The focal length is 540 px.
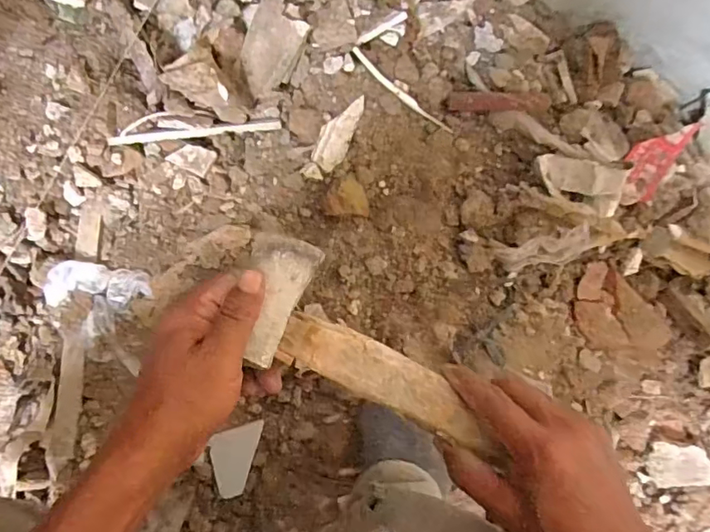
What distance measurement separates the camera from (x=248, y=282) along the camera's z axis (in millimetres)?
332

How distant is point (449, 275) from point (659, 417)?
29.2cm

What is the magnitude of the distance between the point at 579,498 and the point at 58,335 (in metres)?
0.47

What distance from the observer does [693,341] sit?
609mm

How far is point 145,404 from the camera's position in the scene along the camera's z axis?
11.98 inches

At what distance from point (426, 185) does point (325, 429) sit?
0.28 meters

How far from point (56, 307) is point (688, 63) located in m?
0.71

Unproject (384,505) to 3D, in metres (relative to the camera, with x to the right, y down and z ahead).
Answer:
(0.025, 0.204, 0.458)

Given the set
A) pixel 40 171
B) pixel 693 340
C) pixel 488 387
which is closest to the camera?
pixel 488 387

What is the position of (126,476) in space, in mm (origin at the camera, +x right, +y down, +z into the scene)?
(-122, 113, 288)

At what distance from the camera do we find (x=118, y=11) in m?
0.52

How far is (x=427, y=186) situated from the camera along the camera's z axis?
57.9cm

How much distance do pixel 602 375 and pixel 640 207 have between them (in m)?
0.19

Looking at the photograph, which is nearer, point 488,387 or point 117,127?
point 488,387

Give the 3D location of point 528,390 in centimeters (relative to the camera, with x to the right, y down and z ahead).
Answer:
(11.1, 8.0, 34.3)

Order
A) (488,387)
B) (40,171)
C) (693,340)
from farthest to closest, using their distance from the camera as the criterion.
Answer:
(693,340) > (40,171) > (488,387)

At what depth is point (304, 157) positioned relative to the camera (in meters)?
0.54

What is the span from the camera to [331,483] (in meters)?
0.56

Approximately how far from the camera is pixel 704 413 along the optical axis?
601 millimetres

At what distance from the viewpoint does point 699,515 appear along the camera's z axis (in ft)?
1.90

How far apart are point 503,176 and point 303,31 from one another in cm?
25.6

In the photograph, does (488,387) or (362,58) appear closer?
(488,387)

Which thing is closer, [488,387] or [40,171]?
[488,387]
